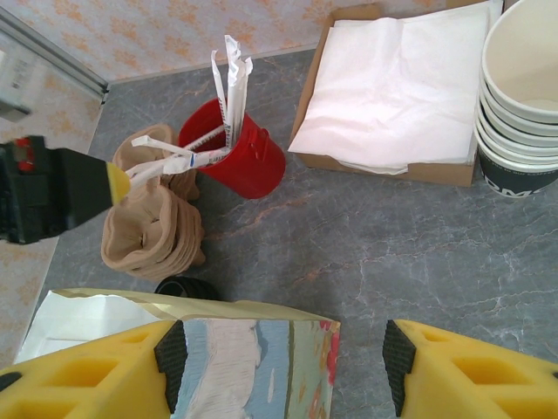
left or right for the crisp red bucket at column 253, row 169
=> left
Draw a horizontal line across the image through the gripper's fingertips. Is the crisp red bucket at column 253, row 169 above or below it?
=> In the image, the crisp red bucket at column 253, row 169 is above the gripper's fingertips.
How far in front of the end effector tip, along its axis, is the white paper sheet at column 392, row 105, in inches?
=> 13.4 in in the pointing direction.
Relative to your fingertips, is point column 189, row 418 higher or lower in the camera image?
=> In the camera image, point column 189, row 418 appears lower than the fingertips.
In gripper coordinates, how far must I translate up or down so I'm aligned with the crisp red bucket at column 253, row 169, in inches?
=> Move the gripper 2.9 in down.
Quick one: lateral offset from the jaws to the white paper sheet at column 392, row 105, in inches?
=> About 5.0 in right.
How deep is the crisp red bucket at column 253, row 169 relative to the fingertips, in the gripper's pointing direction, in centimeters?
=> The crisp red bucket at column 253, row 169 is 33.5 cm ahead.
